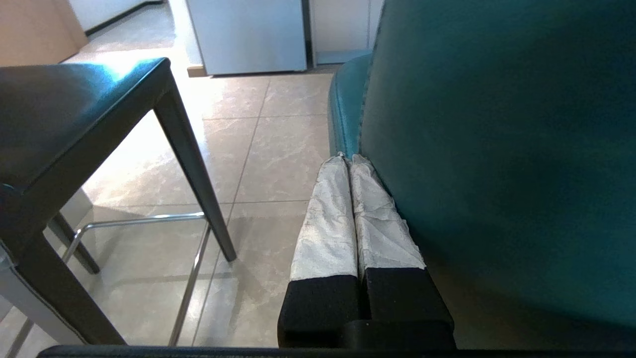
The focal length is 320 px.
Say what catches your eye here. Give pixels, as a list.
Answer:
- teal backrest (497, 149)

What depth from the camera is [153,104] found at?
53.4 centimetres

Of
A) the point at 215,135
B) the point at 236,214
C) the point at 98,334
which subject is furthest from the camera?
the point at 215,135

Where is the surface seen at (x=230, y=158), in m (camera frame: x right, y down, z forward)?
(-0.383, -0.110, 1.396)

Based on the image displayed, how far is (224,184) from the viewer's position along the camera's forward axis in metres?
1.26

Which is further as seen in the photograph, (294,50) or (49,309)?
(294,50)

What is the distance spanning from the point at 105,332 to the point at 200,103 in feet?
5.29

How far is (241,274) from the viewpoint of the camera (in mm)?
930

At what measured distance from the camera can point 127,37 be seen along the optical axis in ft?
9.61

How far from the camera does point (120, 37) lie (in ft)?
9.67

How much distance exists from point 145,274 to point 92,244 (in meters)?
0.26

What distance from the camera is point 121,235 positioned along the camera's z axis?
1.06 metres

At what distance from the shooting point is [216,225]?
0.85 meters

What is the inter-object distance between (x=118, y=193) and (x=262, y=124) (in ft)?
2.29

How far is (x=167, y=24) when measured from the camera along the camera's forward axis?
10.476 ft

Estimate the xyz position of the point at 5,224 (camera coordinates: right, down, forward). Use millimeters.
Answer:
(-271, 35, 275)

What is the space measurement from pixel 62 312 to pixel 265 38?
184.4 centimetres

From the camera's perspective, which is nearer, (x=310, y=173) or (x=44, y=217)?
(x=44, y=217)
